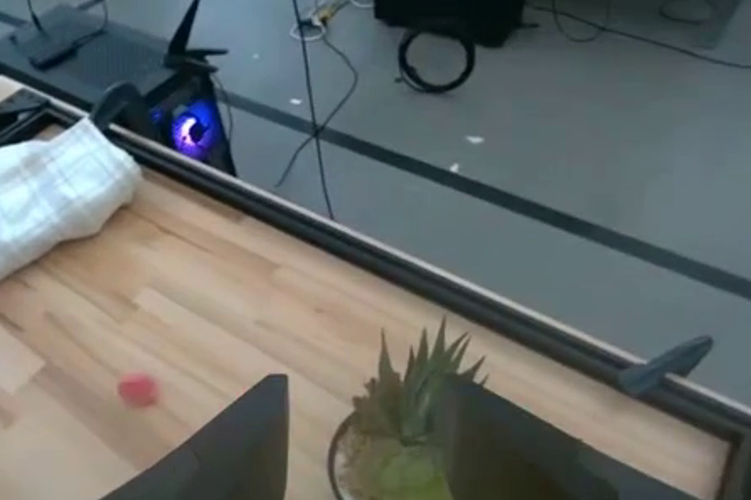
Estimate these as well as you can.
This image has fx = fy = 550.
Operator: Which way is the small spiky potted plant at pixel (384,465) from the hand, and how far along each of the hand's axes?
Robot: 3.2 centimetres right, 17.5 centimetres down and 20.1 centimetres forward from the fingertips.
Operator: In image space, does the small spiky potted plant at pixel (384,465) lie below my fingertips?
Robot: Yes.
